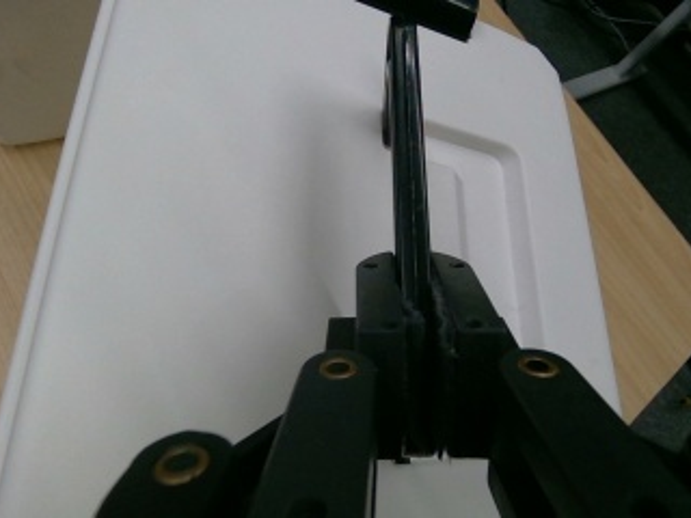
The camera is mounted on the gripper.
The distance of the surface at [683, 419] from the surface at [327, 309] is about 51.4 inches.
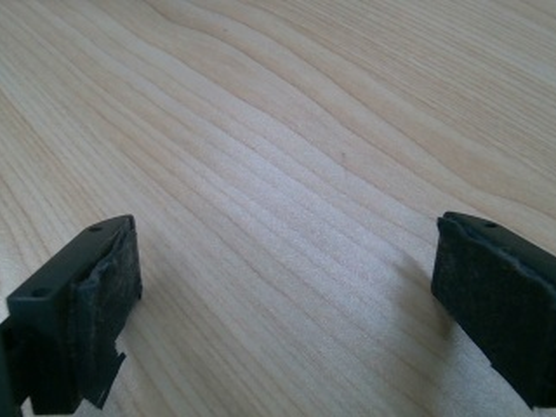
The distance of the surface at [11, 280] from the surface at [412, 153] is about 5.0 inches.
